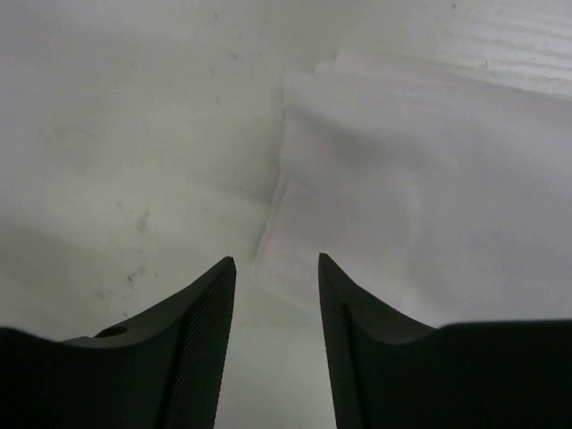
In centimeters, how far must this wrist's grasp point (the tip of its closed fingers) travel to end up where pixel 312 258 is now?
6.5

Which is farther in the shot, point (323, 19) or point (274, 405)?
point (274, 405)

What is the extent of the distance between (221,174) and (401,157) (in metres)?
0.107

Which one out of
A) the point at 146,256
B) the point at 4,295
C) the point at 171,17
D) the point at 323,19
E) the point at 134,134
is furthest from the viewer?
the point at 4,295

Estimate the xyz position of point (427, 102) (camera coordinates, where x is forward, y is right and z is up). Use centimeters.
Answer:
(17.2, 6.9, 5.7)

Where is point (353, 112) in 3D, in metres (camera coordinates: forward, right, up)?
(0.184, 0.035, 0.055)

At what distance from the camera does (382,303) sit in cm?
9.3

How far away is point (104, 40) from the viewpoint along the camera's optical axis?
225 millimetres

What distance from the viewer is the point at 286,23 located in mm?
186

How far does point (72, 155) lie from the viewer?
256 millimetres

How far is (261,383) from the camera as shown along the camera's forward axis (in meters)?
0.246

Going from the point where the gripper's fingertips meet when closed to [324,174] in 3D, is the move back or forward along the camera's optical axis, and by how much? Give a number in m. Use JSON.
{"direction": "forward", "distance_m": 0.048}

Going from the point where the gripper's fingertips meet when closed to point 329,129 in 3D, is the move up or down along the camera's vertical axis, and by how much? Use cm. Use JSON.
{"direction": "up", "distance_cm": 6.7}

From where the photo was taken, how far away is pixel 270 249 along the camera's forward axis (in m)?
0.219

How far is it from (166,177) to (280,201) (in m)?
0.081

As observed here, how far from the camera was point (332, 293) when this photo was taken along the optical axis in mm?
101

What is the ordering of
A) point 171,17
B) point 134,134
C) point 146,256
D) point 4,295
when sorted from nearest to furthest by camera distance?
point 171,17 → point 134,134 → point 146,256 → point 4,295

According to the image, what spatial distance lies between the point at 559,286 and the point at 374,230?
9.3 centimetres

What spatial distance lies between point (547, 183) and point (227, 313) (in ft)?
0.512

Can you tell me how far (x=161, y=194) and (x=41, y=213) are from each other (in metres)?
0.123

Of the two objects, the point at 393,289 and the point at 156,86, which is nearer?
the point at 393,289

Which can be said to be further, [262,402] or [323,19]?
[262,402]

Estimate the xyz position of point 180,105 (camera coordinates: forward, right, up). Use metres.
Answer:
(0.218, -0.066, 0.069)

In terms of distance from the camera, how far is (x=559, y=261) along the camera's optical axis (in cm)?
16.8

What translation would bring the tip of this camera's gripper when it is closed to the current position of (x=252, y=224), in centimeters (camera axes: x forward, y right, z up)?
(7.0, -1.7, 1.5)

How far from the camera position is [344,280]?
0.367 feet
